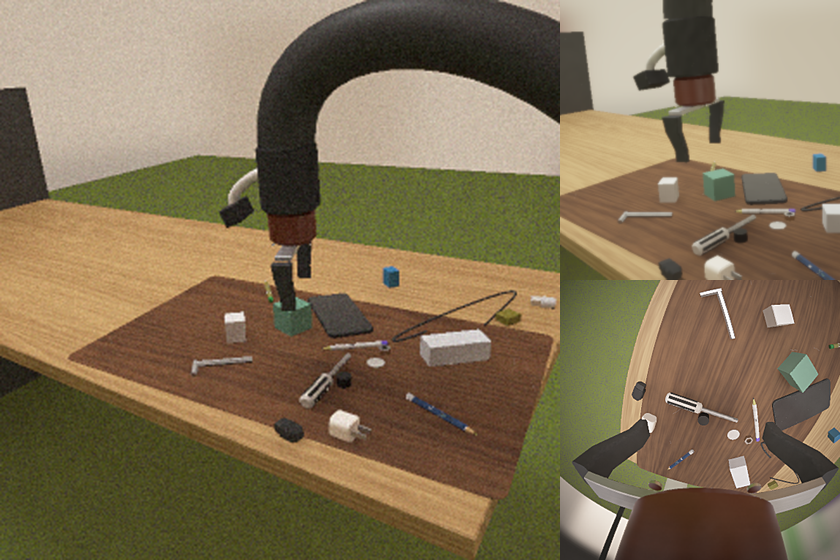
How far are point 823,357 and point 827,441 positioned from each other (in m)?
0.250

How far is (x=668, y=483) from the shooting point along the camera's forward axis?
50.6cm

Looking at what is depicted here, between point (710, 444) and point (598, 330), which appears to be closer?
point (710, 444)

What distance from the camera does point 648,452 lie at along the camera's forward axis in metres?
0.320

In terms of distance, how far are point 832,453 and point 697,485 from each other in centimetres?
45.9

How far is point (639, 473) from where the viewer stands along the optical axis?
4.719 ft

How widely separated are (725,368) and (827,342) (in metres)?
0.228

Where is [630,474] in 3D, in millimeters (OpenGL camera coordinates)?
(-854, -706, -1488)

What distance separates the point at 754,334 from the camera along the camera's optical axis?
0.176 metres

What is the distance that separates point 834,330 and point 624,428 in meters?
0.520

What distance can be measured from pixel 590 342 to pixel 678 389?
44.17 inches

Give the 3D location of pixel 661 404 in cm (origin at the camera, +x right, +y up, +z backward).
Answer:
(-7.1, 2.9, -25.0)

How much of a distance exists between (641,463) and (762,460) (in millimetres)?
318

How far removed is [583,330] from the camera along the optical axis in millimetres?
671

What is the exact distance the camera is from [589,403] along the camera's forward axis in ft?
3.334

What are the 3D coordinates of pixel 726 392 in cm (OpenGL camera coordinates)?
(4.5, 4.6, -23.1)

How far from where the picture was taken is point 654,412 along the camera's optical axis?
0.260 metres

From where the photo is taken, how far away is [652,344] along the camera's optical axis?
0.195 metres

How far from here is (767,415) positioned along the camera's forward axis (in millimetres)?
248
